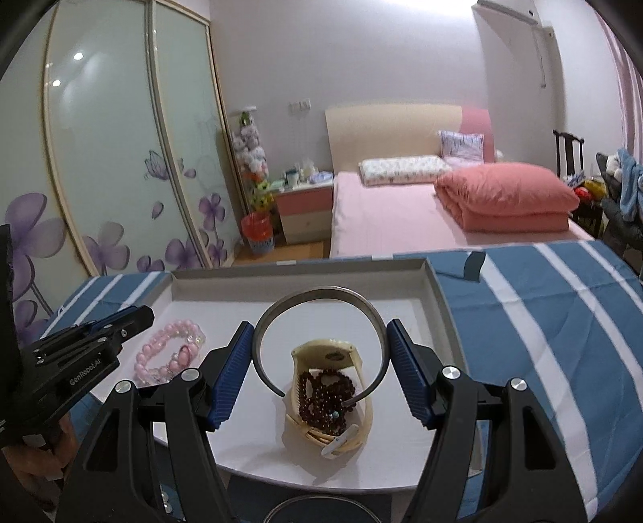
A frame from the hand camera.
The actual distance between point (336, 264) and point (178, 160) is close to 59.3 inches.
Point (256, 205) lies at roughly 79.0 inches from the camera.
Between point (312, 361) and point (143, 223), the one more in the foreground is point (312, 361).
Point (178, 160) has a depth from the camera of 50.4 inches.
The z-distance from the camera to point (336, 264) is 10.3 inches.
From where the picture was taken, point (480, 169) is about 37.1 inches away.
